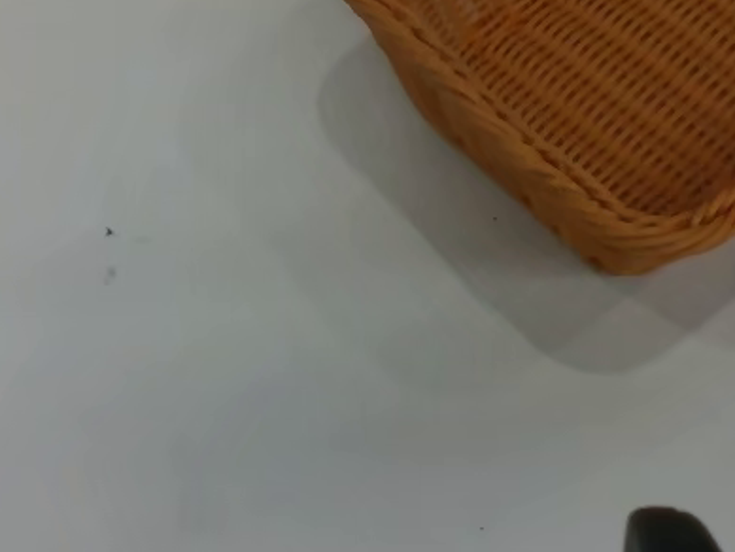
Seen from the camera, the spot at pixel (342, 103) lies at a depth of 0.530 m.
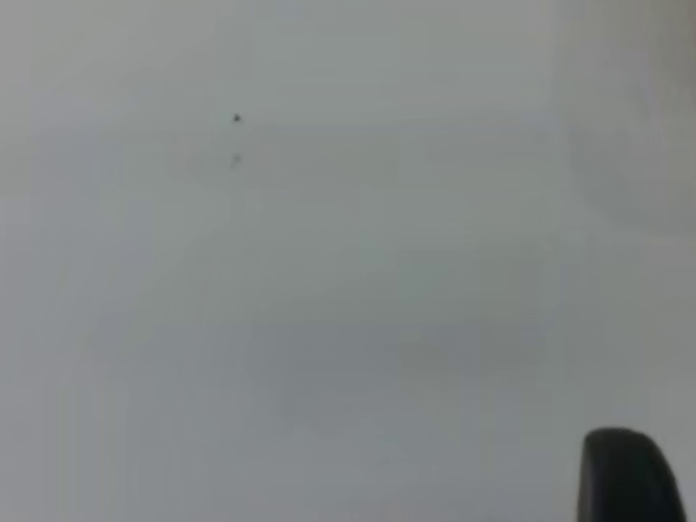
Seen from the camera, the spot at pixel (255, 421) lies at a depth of 0.446 m.
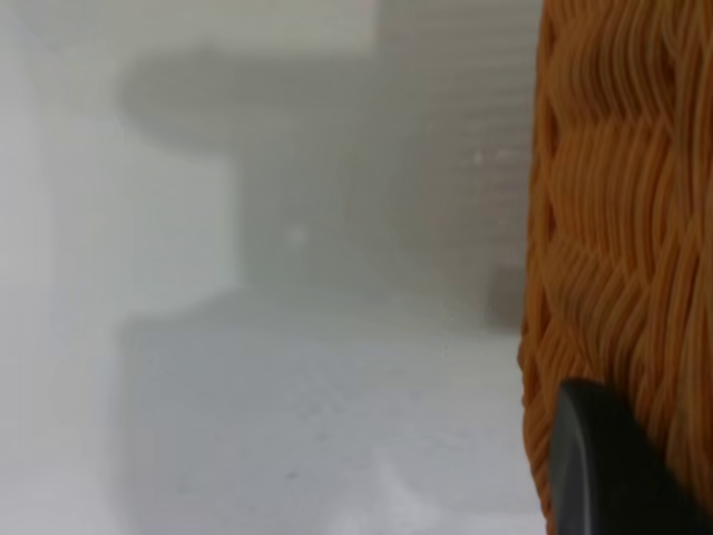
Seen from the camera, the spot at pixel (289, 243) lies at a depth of 0.219 m.
